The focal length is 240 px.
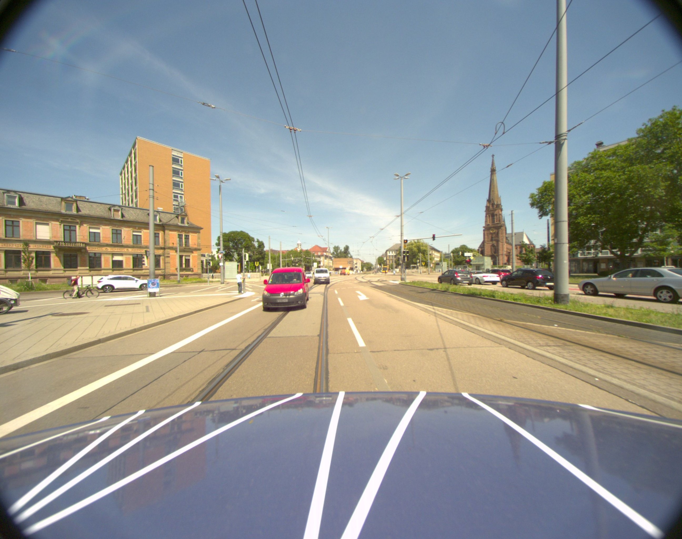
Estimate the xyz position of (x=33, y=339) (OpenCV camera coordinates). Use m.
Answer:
(-7.86, 1.71, 6.09)

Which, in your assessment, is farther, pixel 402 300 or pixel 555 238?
pixel 402 300

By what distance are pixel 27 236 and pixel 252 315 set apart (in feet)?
158

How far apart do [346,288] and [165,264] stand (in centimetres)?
4128

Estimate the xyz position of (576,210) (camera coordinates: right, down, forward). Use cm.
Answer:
(3725, -988, 3817)

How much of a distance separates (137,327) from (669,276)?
20.1 metres

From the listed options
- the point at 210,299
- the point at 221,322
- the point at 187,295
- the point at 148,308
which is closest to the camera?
the point at 221,322

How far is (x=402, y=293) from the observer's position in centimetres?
1606

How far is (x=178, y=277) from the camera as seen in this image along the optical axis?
38789mm

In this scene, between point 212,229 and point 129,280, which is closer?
point 129,280

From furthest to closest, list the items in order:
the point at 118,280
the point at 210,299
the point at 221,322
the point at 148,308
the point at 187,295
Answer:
the point at 118,280, the point at 187,295, the point at 210,299, the point at 148,308, the point at 221,322

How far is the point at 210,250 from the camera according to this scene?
76.7m

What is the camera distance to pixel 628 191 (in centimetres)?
2879

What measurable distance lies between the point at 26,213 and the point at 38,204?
242 cm

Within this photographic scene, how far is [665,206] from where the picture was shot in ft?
95.8

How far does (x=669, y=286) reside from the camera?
9744 mm

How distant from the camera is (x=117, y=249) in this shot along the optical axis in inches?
1604

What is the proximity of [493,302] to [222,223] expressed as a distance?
3176cm

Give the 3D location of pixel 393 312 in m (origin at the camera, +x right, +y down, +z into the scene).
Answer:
(1.95, 1.55, 9.15)

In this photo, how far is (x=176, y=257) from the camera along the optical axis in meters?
46.4

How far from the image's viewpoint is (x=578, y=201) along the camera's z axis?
1459 inches

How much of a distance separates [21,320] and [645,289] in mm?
24766

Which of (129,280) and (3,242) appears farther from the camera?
(3,242)
